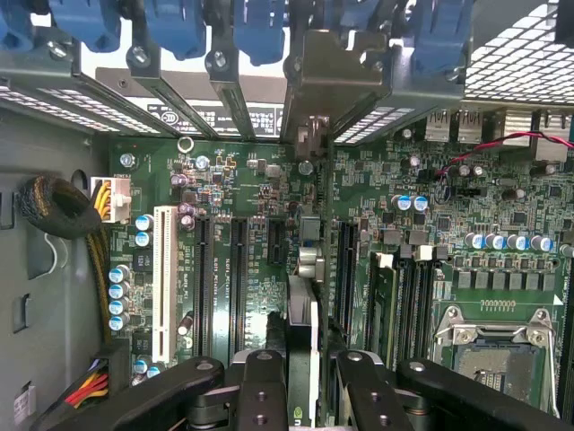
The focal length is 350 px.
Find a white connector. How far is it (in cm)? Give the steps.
Position in the image: (163, 277)
Endpoints: (164, 363), (165, 206)
Span in the image = √((165 − 164)² + (363 − 206)²) = 157 px
Physical span ≈ 8.7 cm
Depth = focal length × physical span / span in the image = 350 × 8.7 / 157 = 19.4 cm
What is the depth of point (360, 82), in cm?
9.4
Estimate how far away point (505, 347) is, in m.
0.21
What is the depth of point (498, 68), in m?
0.13
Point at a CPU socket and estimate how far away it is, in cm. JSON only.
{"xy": [499, 350], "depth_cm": 21.3}
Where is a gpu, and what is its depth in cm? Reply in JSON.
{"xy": [303, 350], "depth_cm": 12.7}
